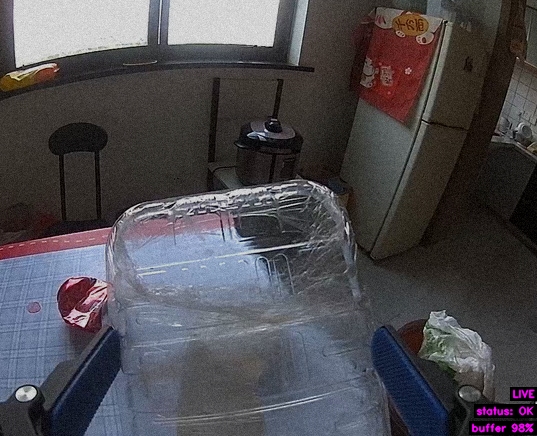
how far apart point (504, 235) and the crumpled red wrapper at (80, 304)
3.25 meters.
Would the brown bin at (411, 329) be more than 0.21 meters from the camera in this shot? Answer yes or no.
Yes.
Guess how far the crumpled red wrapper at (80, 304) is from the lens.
0.38 meters.
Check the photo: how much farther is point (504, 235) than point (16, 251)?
1.89 meters.
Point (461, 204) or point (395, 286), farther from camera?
Point (461, 204).
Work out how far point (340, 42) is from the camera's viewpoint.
1.47 meters.
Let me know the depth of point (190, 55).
1.29 meters.
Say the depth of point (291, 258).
0.13 meters.
